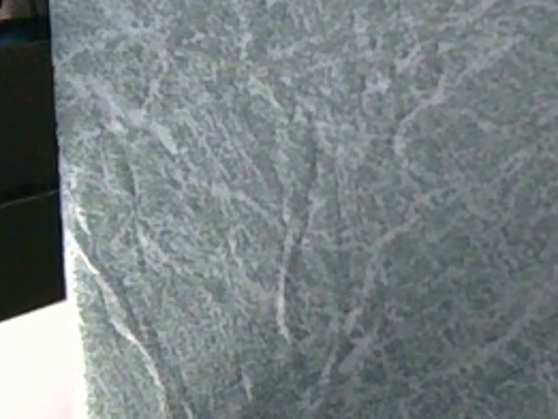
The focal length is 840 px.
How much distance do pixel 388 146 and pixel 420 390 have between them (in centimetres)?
2.2

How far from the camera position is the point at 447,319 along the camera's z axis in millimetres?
74

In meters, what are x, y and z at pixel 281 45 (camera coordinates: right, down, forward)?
(0.000, -0.014, 0.076)

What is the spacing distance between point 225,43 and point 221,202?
0.01 m

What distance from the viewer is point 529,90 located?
7.2cm

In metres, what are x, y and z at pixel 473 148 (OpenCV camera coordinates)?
(0.017, -0.005, 0.073)

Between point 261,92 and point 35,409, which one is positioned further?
point 35,409

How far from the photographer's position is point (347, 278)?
0.07 m

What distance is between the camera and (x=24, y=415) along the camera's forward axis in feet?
2.50

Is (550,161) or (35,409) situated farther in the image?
(35,409)

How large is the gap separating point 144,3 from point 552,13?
3.6 centimetres

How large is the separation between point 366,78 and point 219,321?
26 millimetres

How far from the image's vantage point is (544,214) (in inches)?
2.84

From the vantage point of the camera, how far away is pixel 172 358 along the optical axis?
0.257ft

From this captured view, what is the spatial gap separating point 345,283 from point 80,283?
25 mm

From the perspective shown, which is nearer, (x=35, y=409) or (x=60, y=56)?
(x=60, y=56)

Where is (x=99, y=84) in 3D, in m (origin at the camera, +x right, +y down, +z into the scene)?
(-0.016, -0.011, 0.079)

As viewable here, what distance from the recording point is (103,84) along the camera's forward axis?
0.08 m

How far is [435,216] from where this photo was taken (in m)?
0.07

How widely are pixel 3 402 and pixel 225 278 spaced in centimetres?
72.2

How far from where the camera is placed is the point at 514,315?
7.3 cm
